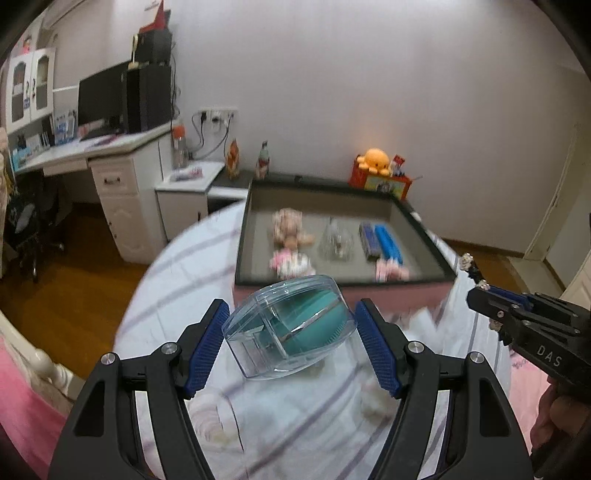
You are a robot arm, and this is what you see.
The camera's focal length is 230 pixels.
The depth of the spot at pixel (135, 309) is 22cm.
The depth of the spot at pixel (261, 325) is 9cm.
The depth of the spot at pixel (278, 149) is 130cm.
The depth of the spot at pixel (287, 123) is 120cm.
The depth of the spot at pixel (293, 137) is 125cm.
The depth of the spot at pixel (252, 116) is 117cm.
